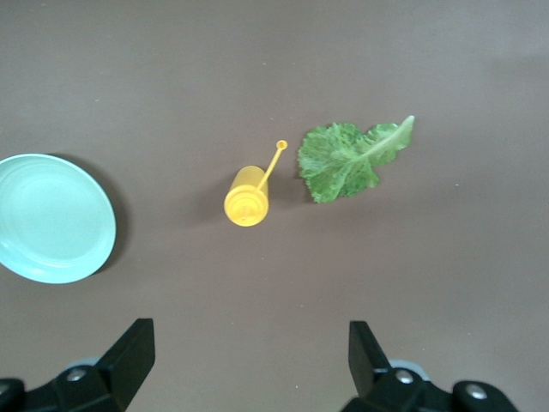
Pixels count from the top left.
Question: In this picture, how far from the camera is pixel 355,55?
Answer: 45.6 centimetres

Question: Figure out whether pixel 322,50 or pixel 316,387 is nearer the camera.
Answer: pixel 322,50

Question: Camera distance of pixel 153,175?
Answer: 49.1 centimetres

